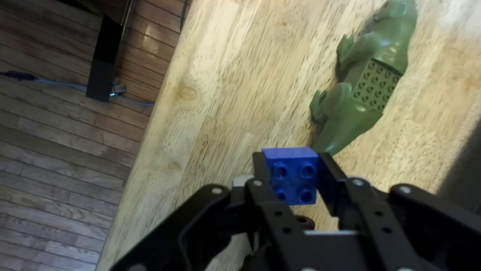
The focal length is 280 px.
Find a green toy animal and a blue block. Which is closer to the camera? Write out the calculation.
Green toy animal: at (348, 107), depth: about 22.0 cm
Blue block: at (293, 162), depth: about 16.2 cm
Compare the depths: 16.2 < 22.0
Answer: blue block
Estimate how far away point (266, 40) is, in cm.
24.8
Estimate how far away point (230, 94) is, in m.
0.253
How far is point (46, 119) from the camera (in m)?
1.066
